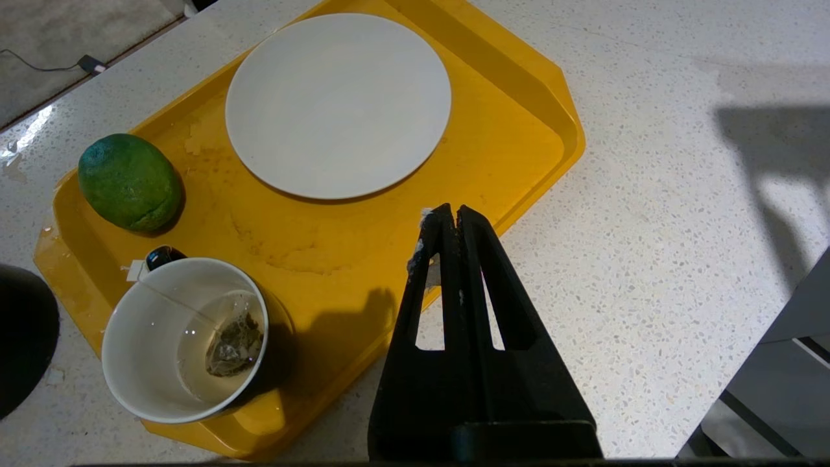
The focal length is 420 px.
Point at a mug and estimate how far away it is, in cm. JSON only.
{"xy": [185, 336], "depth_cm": 27.2}
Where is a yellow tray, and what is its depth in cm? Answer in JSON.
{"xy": [518, 98], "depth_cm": 40.6}
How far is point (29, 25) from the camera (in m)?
1.531
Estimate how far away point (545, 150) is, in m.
0.388
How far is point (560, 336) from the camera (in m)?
0.325
